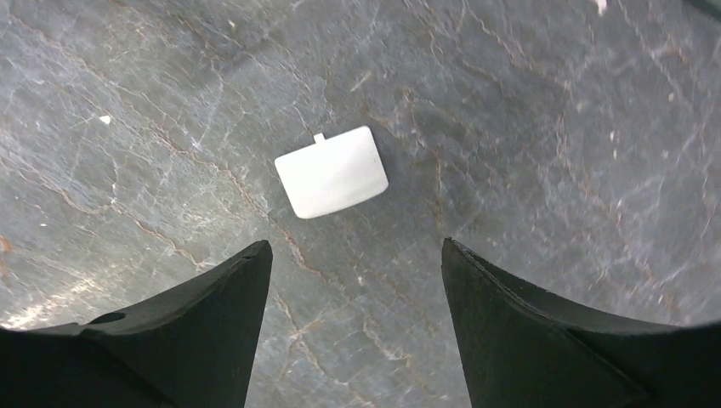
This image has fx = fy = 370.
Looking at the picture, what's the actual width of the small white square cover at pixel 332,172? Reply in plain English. Width-wise, the small white square cover at pixel 332,172 comes in at 1.9 in.
